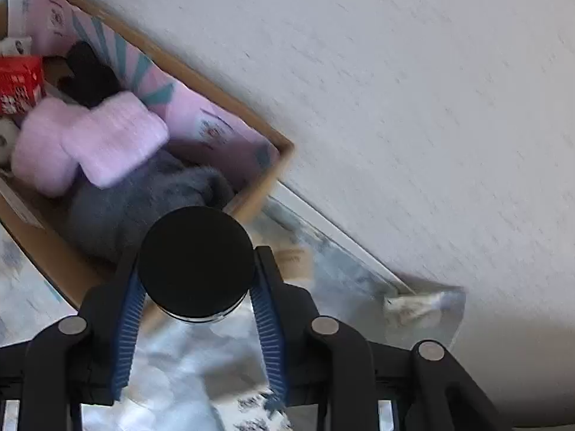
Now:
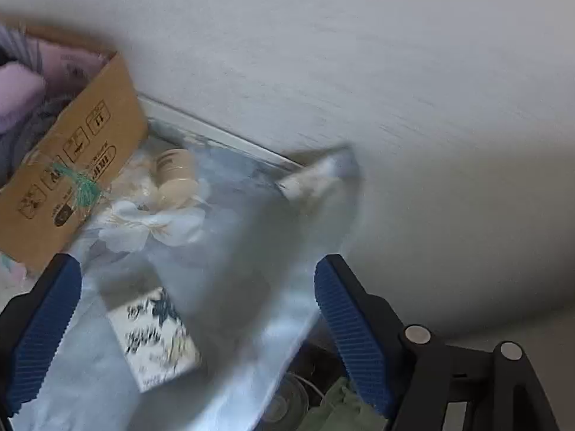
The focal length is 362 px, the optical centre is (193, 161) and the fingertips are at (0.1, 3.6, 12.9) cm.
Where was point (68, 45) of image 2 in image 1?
[221, 105]
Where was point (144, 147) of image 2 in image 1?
[256, 224]
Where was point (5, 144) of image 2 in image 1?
[115, 201]
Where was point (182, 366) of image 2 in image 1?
out of view
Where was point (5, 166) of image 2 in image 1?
[112, 228]
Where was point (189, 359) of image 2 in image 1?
out of view
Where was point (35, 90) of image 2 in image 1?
[160, 141]
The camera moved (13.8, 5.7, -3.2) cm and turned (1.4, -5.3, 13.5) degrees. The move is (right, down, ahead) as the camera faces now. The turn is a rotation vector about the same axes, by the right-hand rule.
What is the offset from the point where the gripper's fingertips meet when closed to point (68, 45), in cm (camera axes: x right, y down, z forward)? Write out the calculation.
In image 1: (221, 105)
Lens distortion: significant, but it mostly cancels in the depth
With the camera's turn undone = (221, 105) rotated by (-1.4, 5.3, -13.5) degrees = (242, 104)
Disparity in x = 242 - 68 = 174 px
Pixels from centre = 242 - 193 = 49 px
Depth = (focal length * move right - pixels from centre * move ahead) / disparity = (362 * 13.8 - 49 * (-3.2)) / 174 = (4995.6 - (-156.8)) / 174 = 5152.4 / 174 = 29.6 cm
Right of the camera ≈ -11.1 cm
Down from the camera ≈ -10.4 cm
From the fingertips = (right, down, depth) - fingertips = (-11.1, -10.4, 29.6) - (0.1, 3.6, 12.9) = (-11.2, -14.0, 16.7) cm
Would the fingertips close on that exact spot? no
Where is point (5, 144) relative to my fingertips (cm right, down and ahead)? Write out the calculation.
In image 1: (115, 201)
Lens distortion: too large to triangulate
Estimated depth ≈ 27.8 cm
Right of the camera ≈ -16.0 cm
Down from the camera ≈ -1.5 cm
From the fingertips = (right, down, depth) - fingertips = (-16.0, -1.5, 27.8) - (0.1, 3.6, 12.9) = (-16.1, -5.1, 14.9) cm
Would the fingertips close on that exact spot? no
